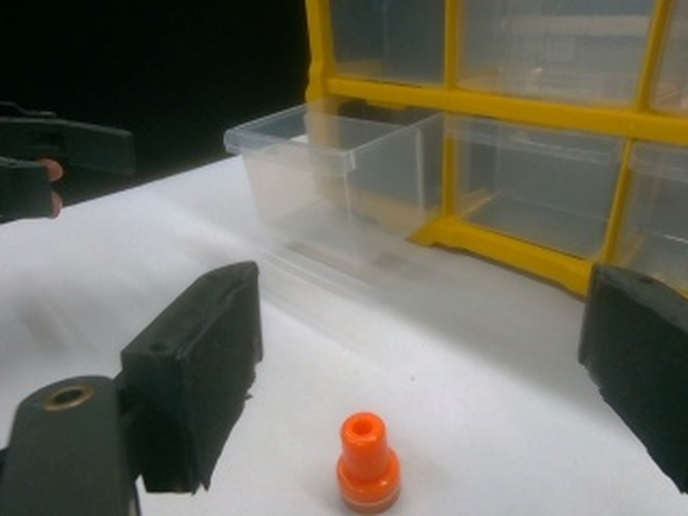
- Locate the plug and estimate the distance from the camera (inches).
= 368,461, 7 inches
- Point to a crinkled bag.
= no crinkled bag visible
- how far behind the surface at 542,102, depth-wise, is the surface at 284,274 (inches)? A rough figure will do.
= 3
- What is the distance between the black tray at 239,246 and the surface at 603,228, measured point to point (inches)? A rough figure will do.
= no black tray in this image
